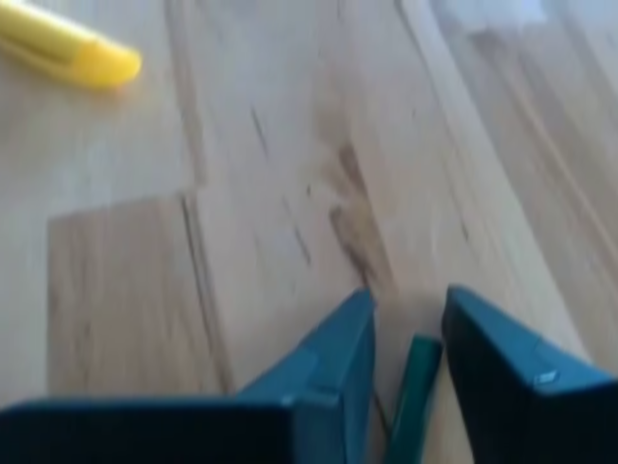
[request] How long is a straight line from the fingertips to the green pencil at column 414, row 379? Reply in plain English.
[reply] The gap between the jaw tips and the green pencil at column 414, row 379 is about 2.7 cm.
